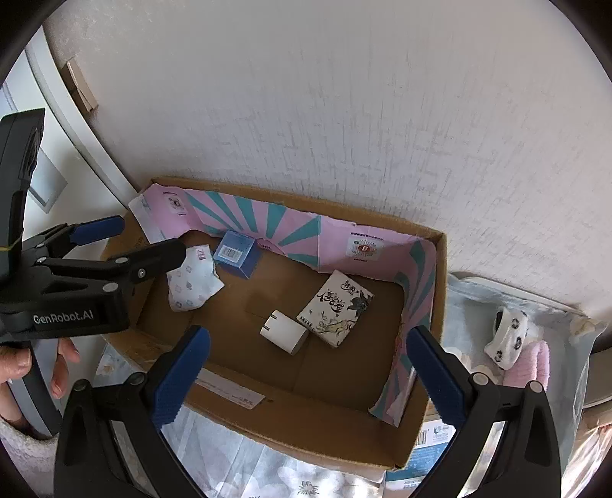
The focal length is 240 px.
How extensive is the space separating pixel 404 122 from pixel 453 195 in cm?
6.5

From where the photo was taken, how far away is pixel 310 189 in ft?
0.632

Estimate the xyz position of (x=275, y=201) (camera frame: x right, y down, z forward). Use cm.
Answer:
(-2.5, -4.6, 19.3)

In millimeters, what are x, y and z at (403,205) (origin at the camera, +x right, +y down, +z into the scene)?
(76, -40, 169)

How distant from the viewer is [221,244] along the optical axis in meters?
0.252

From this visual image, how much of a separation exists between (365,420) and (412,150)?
0.208 metres

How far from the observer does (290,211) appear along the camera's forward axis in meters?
0.192

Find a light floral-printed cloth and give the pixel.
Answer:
(268, 471)

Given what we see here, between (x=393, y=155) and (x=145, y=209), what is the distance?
26.9 centimetres

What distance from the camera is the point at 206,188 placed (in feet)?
0.697

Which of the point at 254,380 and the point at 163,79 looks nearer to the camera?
the point at 163,79

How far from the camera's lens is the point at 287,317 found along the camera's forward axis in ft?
0.701

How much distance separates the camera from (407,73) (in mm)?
87

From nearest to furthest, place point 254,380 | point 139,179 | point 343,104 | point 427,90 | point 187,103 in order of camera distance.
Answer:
point 427,90
point 343,104
point 187,103
point 254,380
point 139,179

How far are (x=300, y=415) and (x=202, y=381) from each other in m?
0.081

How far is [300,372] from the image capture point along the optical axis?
8.29 inches

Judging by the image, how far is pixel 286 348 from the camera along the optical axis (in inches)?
8.00

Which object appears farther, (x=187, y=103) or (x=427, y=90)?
(x=187, y=103)
